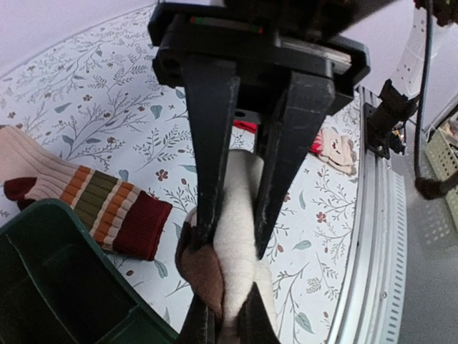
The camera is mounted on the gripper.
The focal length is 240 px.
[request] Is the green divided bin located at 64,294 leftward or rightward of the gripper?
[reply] Left
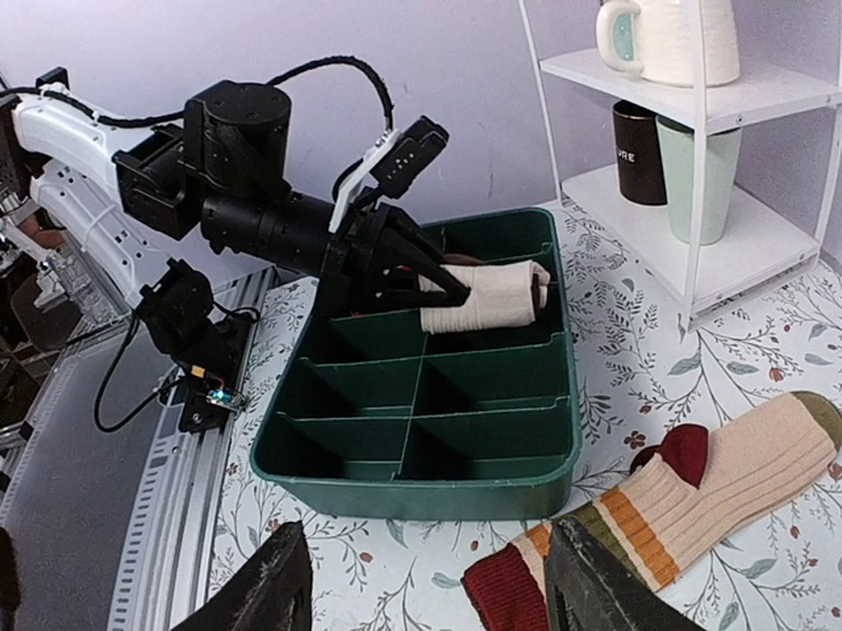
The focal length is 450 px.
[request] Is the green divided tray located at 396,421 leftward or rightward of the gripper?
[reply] Left
